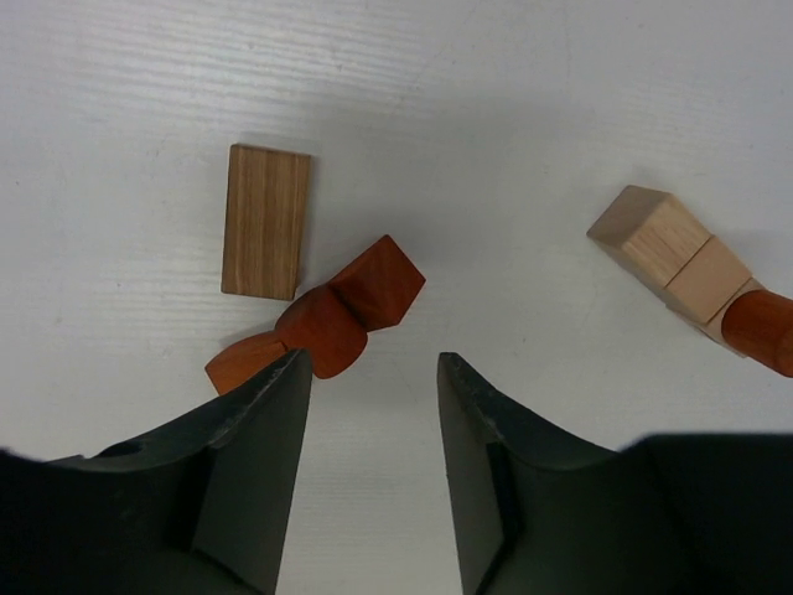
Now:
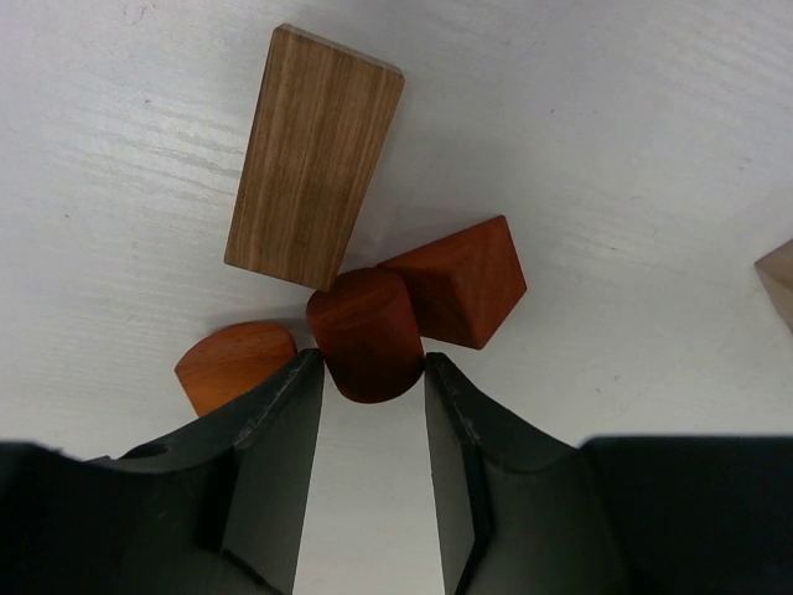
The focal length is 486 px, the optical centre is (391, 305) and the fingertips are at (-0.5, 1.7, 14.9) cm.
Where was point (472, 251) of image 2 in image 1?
[369, 260]
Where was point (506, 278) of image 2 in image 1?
[401, 274]
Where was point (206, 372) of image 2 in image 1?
[225, 367]
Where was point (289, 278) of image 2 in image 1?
[264, 295]
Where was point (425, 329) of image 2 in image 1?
[359, 319]
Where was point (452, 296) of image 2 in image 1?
[366, 290]
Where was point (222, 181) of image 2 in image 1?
[213, 243]
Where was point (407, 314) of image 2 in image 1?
[339, 309]
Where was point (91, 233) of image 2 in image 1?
[134, 293]
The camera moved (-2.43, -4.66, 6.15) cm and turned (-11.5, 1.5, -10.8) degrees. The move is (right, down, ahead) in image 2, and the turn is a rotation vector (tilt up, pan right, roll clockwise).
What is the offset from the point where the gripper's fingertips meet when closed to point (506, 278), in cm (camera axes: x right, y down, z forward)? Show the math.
Same point in image 1: (401, 274)
Lens distortion: small
With the camera's turn undone = (401, 274) rotated by (11.5, -1.5, 10.8) degrees = (404, 175)
Disparity in y = 175 - 278 = -103 px
Pixels from centre = 175 - 305 = -130 px
Depth = (focal length × move down - pixels from centre × move ahead) / disparity = (486 × (-4.66) - (-130) × 6.15) / (-103) = (-2264.76 - (-799.5)) / (-103) = -1465.26 / (-103) = 14.2 cm
Right of the camera = (x - centre x) × depth / focal length = (506 - 391) × 14.2 / 486 = 3.4 cm
Down from the camera = (y - centre y) × depth / focal length = (278 - 305) × 14.2 / 486 = -0.8 cm
From the fingertips = (right, down, depth) - fingertips = (3.4, -0.8, 14.2) - (-0.5, 1.7, 14.9) = (3.9, -2.5, -0.7) cm
If I closed now, would that point be between the fingertips? no
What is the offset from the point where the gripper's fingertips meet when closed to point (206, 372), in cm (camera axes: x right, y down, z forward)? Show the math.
Same point in image 1: (225, 367)
Lens distortion: small
With the camera's turn undone = (225, 367) rotated by (11.5, -1.5, 10.8) degrees = (211, 236)
Disparity in y = 236 - 372 = -136 px
Pixels from centre = 236 - 305 = -69 px
Depth = (focal length × move down - pixels from centre × move ahead) / disparity = (486 × (-4.66) - (-69) × 6.15) / (-136) = (-2264.76 - (-424.35)) / (-136) = -1840.41 / (-136) = 13.5 cm
Right of the camera = (x - centre x) × depth / focal length = (206 - 391) × 13.5 / 486 = -5.1 cm
Down from the camera = (y - centre y) × depth / focal length = (372 - 305) × 13.5 / 486 = 1.9 cm
From the fingertips = (right, down, depth) - fingertips = (-5.1, 1.9, 13.5) - (-0.5, 1.7, 14.9) = (-4.6, 0.2, -1.4) cm
If I closed now, would that point be between the fingertips? maybe
